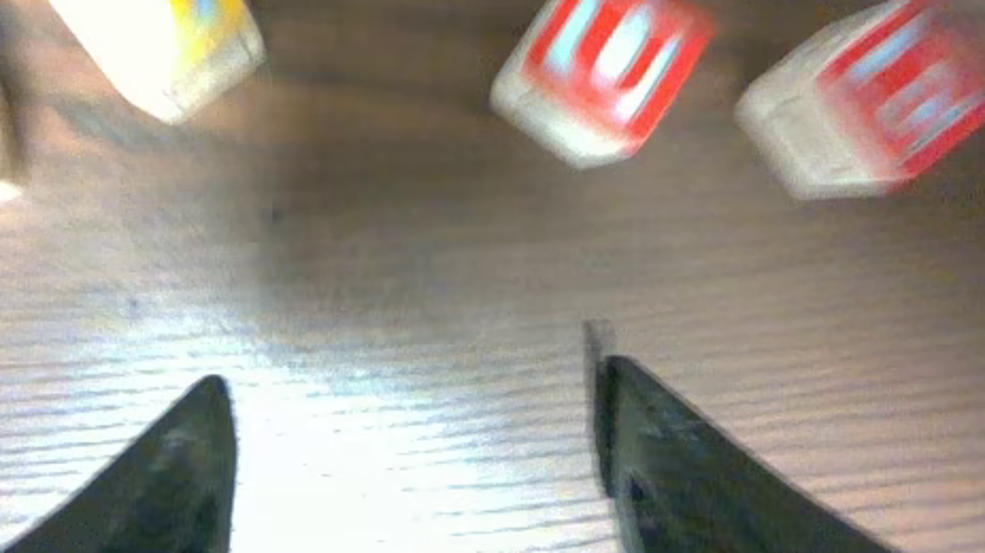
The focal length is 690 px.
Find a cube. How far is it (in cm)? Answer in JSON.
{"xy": [594, 73], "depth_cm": 13.5}
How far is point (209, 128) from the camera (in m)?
0.159
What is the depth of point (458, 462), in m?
0.159
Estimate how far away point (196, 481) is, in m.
0.077
